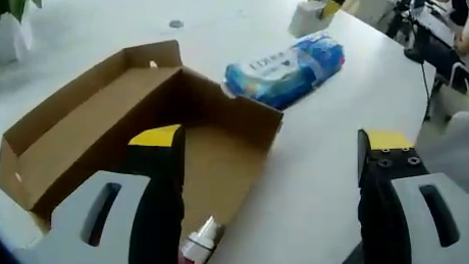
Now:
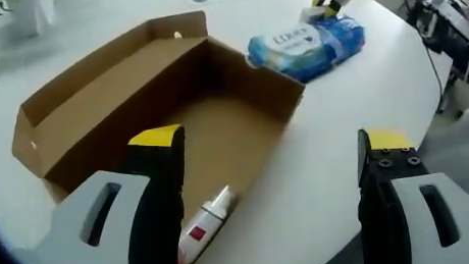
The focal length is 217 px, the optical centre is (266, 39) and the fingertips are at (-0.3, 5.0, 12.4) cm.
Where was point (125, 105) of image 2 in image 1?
[105, 138]
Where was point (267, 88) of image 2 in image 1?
[245, 117]
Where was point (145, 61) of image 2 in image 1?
[122, 91]
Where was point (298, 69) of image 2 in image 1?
[276, 95]
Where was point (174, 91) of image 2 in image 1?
[152, 122]
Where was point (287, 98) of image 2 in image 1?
[265, 127]
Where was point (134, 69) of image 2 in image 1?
[111, 100]
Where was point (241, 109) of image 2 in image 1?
[220, 139]
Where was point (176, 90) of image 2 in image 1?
[154, 121]
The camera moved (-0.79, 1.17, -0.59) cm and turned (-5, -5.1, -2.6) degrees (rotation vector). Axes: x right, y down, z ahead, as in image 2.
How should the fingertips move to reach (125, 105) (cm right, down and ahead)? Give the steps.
Same point in image 1: (105, 138)
Lens distortion: too large to triangulate
Depth by eye ≈ 18.8 cm
Right of the camera ≈ -15.0 cm
Down from the camera ≈ 7.1 cm
Offset = (right, down, depth) - fingertips = (-15.0, 7.1, 18.8) - (-0.3, 5.0, 12.4) = (-14.7, 2.1, 6.4) cm
If I closed now, would that point be between the fingertips? no
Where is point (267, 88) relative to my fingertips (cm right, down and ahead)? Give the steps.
Same point in image 1: (245, 117)
Lens distortion: small
Without the rotation = (245, 117) rotated by (5, 5.1, 2.6) degrees = (262, 95)
Parallax in y = 95 - 88 = 7 px, too small to triangulate
Depth by eye ≈ 28.8 cm
Right of the camera = (x - centre x) · depth / focal length = (267 - 266) · 28.8 / 217 = 0.1 cm
Down from the camera = (y - centre y) · depth / focal length = (88 - 39) · 28.8 / 217 = 6.5 cm
Offset = (right, down, depth) - fingertips = (0.1, 6.5, 28.8) - (-0.3, 5.0, 12.4) = (0.4, 1.5, 16.4) cm
If I closed now, would that point be between the fingertips? no
